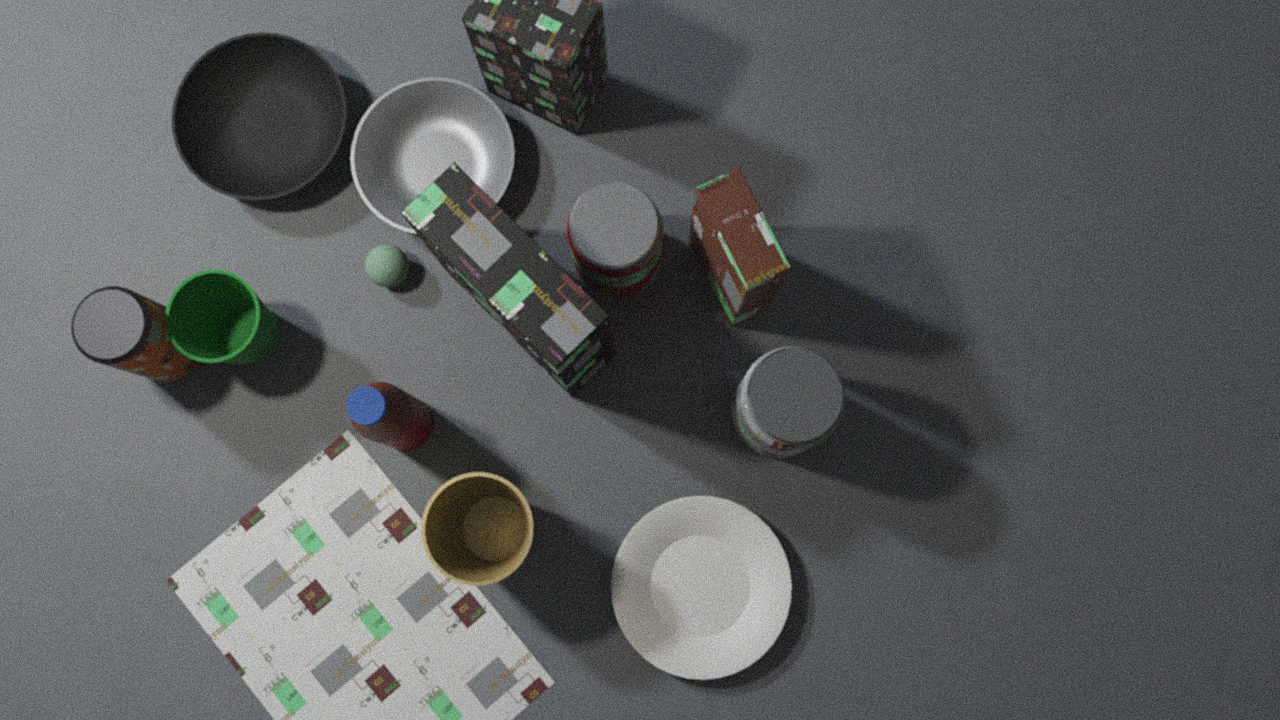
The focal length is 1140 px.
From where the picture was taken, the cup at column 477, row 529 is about 103.1 cm away.
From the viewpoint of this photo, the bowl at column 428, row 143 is 108.5 cm away.
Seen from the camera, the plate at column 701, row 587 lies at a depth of 102.3 cm.
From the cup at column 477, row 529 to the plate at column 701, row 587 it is 20.9 cm.
